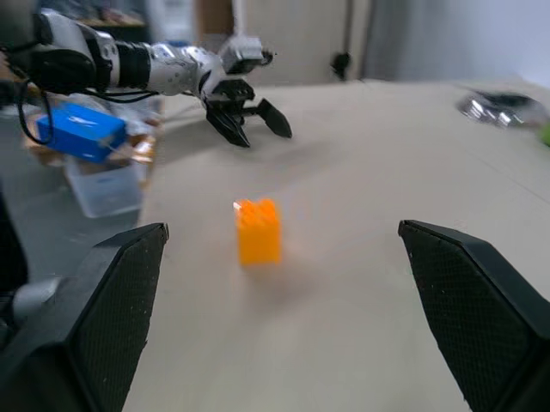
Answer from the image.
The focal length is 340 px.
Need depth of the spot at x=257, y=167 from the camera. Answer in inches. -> I'd say 15.8 inches.
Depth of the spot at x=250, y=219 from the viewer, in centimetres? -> That's 24.7 centimetres.
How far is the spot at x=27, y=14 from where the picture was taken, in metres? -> I'd estimate 0.318 metres.
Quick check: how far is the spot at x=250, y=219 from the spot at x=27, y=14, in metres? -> Roughly 0.296 metres.
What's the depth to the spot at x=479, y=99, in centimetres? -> About 56.6 centimetres.
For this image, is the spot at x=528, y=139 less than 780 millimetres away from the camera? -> Yes.
